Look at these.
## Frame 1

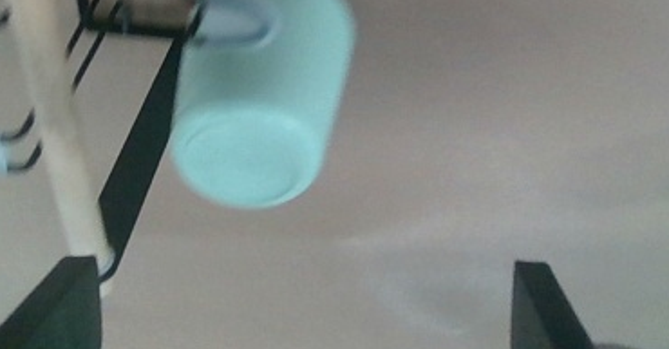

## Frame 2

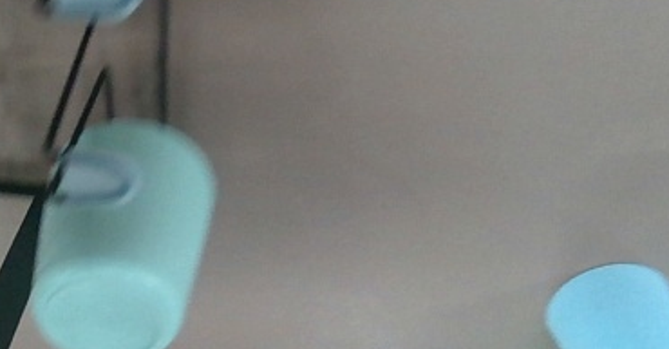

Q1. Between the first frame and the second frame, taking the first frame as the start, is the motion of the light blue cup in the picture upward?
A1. no

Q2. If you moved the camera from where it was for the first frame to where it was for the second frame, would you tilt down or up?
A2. up

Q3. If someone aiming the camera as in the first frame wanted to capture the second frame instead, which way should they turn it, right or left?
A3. right

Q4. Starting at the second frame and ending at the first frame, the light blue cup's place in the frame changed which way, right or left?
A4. right

